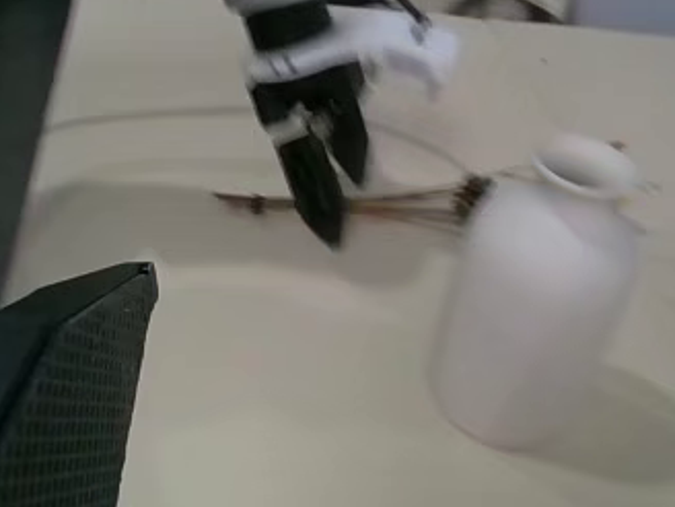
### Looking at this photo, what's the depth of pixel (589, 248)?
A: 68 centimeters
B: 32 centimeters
B

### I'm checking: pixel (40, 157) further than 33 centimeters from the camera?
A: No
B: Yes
B

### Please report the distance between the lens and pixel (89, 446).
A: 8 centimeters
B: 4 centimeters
A

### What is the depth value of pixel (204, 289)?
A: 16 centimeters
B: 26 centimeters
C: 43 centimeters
C

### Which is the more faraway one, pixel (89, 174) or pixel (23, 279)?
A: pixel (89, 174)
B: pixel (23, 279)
A

